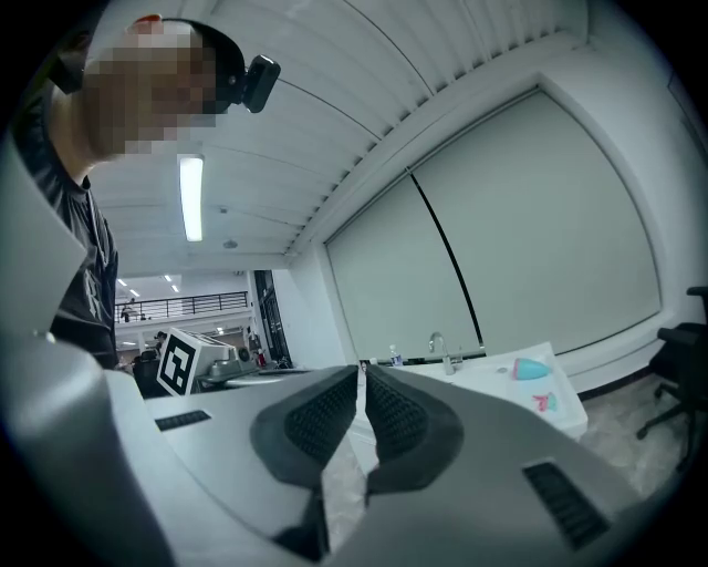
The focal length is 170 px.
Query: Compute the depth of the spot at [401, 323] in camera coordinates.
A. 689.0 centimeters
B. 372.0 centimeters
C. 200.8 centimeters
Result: C.
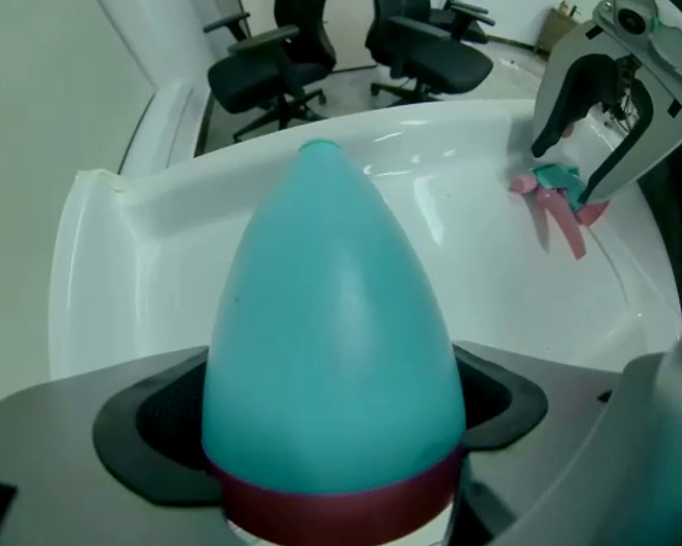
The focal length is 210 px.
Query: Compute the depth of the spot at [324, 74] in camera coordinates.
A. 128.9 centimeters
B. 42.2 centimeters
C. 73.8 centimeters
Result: C.
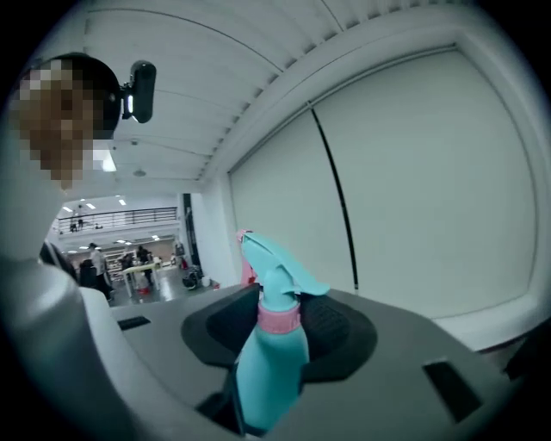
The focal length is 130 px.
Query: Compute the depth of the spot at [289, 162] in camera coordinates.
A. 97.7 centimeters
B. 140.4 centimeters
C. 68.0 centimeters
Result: B.
